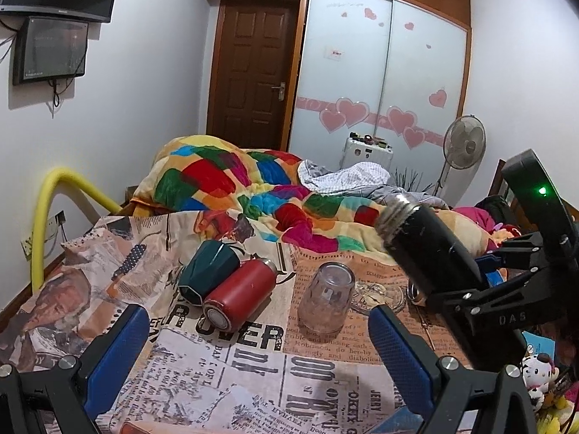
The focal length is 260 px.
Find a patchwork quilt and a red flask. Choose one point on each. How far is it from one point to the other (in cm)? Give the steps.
Patchwork quilt: pixel (258, 187), depth ≈ 97.8 cm
Red flask: pixel (237, 298), depth ≈ 32.6 cm
Difference in the image plane ≈ 25.2 cm
Depth difference = 97.8 − 32.6 = 65.2 cm
Distance = √(difference in the image plane² + depth difference²) = √(25.2² + 65.2²) = 69.9 cm
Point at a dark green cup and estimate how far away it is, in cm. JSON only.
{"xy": [206, 269], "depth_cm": 35.8}
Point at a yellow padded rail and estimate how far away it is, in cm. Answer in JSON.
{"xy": [45, 213], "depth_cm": 88.2}
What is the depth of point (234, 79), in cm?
244.3
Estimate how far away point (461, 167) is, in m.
1.457
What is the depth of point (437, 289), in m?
0.188
